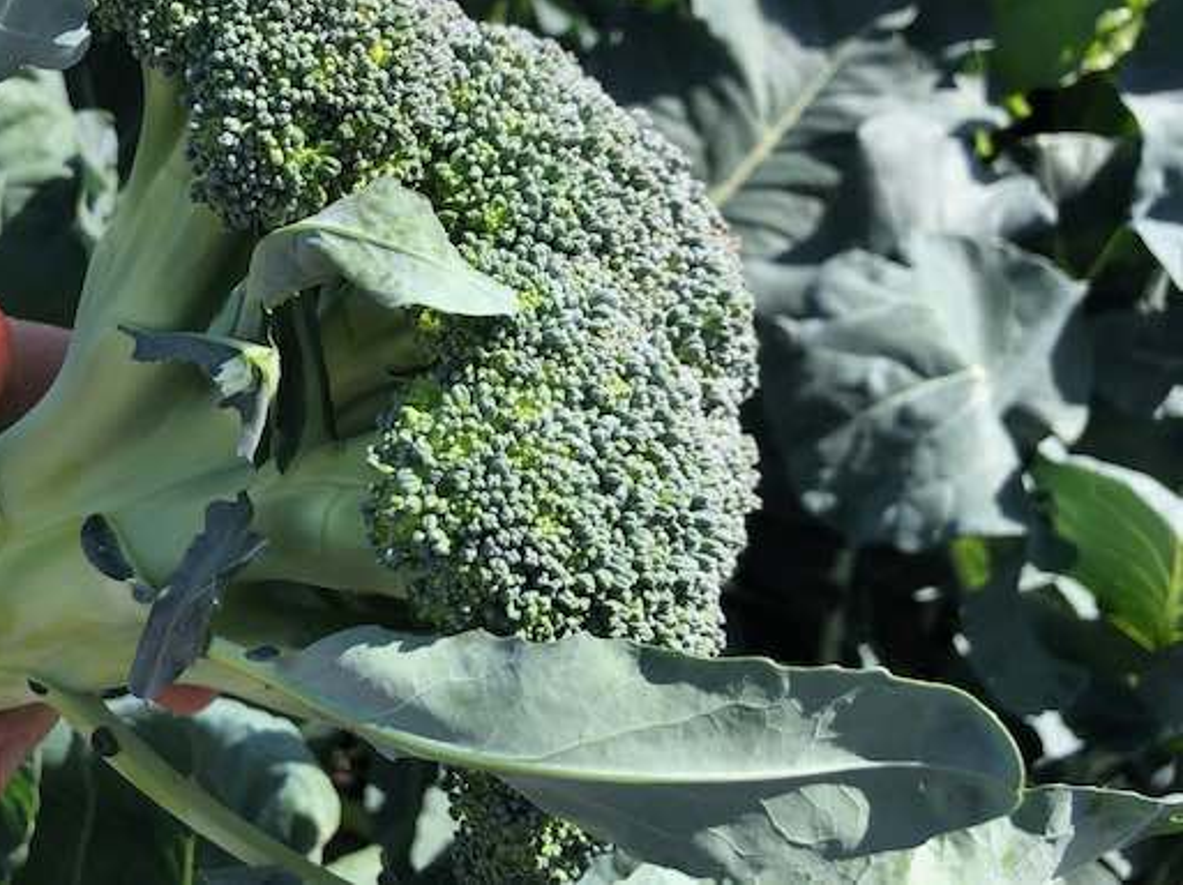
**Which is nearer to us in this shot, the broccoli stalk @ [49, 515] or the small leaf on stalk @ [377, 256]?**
It's the small leaf on stalk.

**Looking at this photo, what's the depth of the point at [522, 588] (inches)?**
16.1 in.

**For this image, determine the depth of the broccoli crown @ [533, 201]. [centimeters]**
It's roughly 43.0 cm from the lens.

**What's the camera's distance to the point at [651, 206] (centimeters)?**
The point at [651, 206] sits about 45.3 cm away.

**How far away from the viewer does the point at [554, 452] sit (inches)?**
About 16.3 in from the camera.

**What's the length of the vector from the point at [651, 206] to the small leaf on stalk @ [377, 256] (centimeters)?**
roughly 7.7 cm

